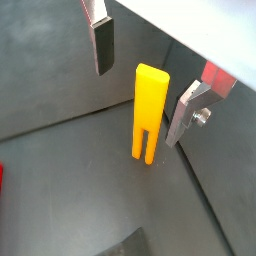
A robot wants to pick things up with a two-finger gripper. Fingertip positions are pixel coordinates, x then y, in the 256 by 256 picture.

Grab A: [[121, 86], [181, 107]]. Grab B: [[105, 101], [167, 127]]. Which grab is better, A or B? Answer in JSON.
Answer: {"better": "A", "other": "misses"}

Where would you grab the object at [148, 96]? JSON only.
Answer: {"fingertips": [[118, 94], [181, 102]]}

